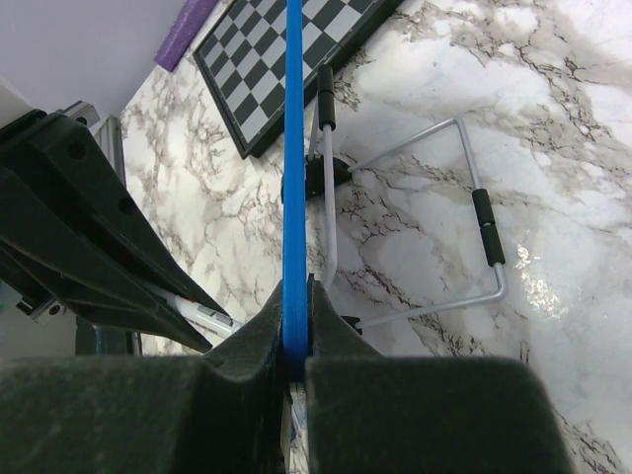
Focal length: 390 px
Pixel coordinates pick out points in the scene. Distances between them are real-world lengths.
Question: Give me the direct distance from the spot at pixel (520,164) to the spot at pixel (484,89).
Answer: 3.0 inches.

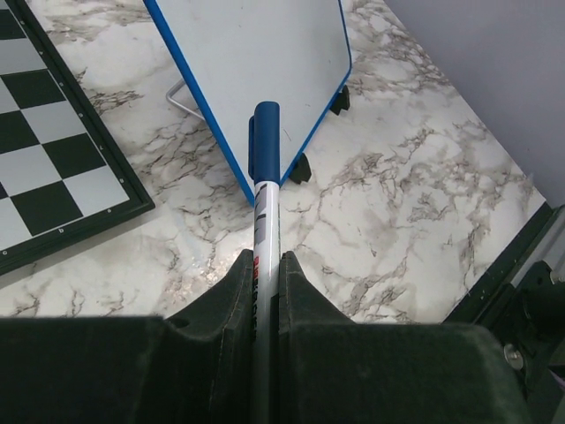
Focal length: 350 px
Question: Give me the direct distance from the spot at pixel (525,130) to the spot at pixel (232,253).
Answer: 24.4 inches.

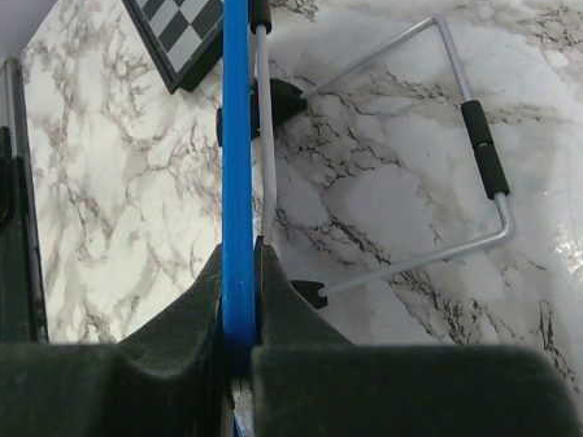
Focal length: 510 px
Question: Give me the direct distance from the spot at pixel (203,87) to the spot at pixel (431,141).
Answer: 9.2 inches.

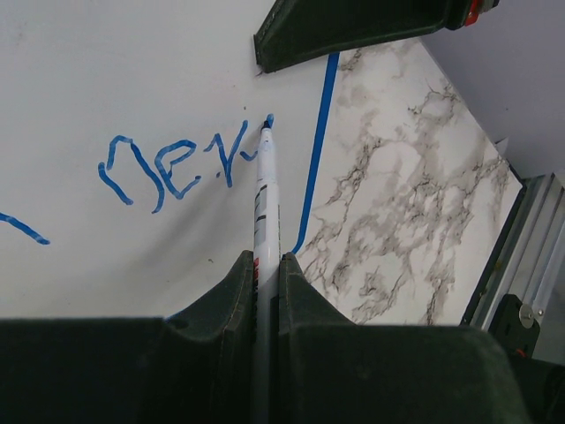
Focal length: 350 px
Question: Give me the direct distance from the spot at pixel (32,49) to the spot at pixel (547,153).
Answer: 23.3 inches.

